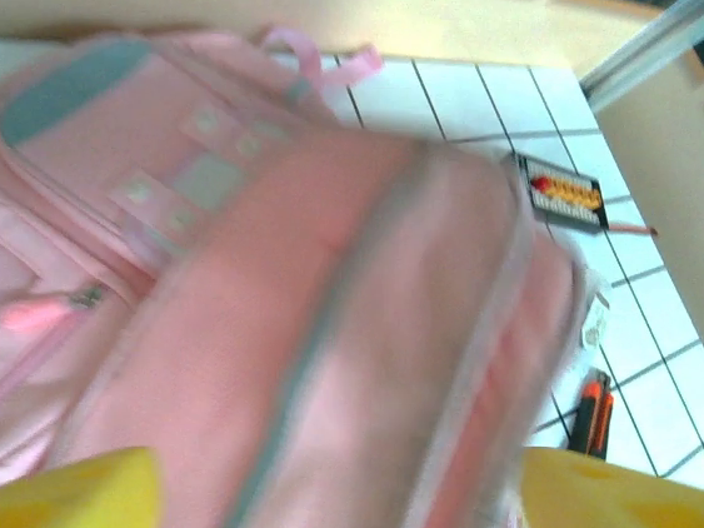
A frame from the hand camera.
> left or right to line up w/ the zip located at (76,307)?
Left
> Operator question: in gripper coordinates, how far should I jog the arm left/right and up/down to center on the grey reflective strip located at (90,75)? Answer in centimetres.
15.1 centimetres to the left, 5.7 centimetres up
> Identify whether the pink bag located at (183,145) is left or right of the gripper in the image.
Left
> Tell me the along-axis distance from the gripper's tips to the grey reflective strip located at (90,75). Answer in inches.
10.3 inches
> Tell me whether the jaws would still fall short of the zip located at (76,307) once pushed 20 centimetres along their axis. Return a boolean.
False
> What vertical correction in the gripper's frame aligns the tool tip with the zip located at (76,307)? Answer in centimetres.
5.2 centimetres down
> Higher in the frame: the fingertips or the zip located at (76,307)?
The zip located at (76,307)
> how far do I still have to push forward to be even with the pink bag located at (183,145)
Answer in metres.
0.258 metres
